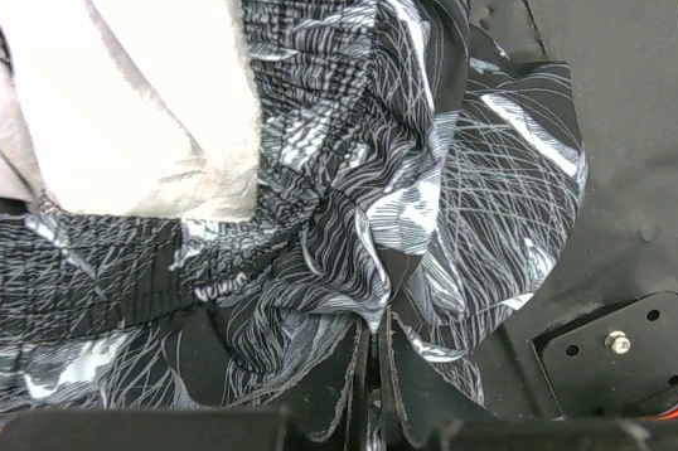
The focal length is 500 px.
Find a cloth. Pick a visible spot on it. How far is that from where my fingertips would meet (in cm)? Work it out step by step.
Where the fingertips would meet: pixel (374, 323), depth: about 14.9 cm
Cloth: pixel (134, 77), depth: about 15.4 cm
Forward = object depth - fingertip depth = 15.4 - 14.9 = 0.5 cm
Right of the fingertips: about -7.6 cm
Down from the fingertips: about -7.7 cm
Distance = sqrt(forward^2 + right^2 + down^2) = sqrt(0.5^2 + (-7.6)^2 + (-7.7)^2) = 10.8 cm
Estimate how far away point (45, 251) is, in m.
0.15
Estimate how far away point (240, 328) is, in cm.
15.8
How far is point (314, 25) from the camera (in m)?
0.14
